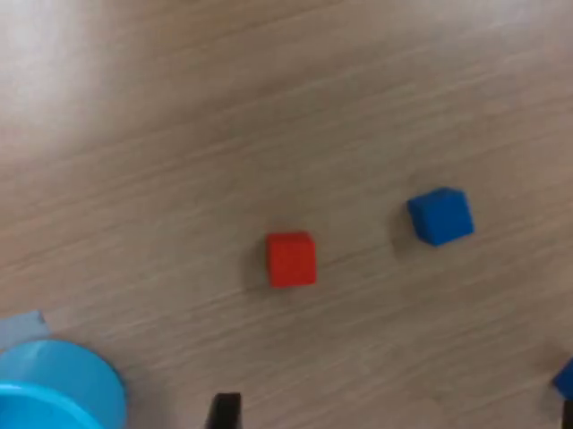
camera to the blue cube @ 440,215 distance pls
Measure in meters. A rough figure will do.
0.31
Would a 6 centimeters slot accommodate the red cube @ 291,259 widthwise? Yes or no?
yes
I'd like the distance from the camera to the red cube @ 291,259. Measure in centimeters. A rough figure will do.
30
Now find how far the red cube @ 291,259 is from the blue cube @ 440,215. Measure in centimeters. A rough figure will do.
9
